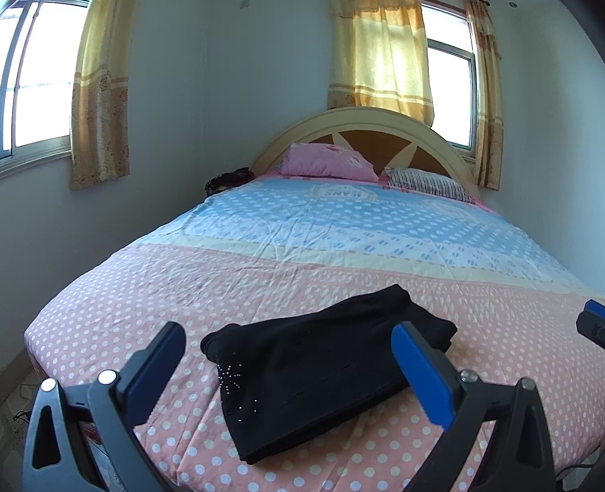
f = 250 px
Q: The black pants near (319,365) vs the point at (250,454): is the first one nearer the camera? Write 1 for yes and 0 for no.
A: 0
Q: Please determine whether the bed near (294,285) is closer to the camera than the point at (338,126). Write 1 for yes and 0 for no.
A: 1
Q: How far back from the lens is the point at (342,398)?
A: 19.2 centimeters
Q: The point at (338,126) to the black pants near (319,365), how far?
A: 183.8 centimeters
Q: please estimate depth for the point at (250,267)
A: 47.6 centimeters
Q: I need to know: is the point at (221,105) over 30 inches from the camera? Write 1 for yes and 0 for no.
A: 1
